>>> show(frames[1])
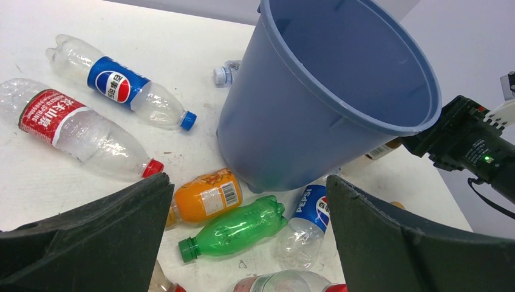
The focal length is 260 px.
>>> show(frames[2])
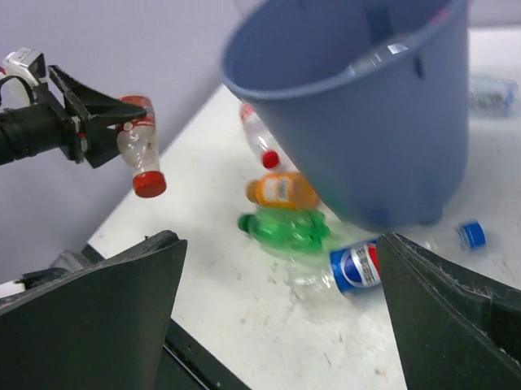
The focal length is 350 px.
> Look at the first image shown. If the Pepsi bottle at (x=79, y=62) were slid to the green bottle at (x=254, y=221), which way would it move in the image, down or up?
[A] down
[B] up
[A]
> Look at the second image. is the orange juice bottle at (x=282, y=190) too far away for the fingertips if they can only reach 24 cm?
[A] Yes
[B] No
[A]
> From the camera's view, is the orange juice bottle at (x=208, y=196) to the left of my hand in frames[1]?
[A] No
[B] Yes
[B]
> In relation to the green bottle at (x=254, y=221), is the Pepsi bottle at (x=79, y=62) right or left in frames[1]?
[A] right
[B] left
[B]
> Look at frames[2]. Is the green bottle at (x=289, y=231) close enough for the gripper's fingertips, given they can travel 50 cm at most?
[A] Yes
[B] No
[A]
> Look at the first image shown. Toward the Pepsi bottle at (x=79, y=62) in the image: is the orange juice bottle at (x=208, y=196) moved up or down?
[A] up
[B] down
[A]
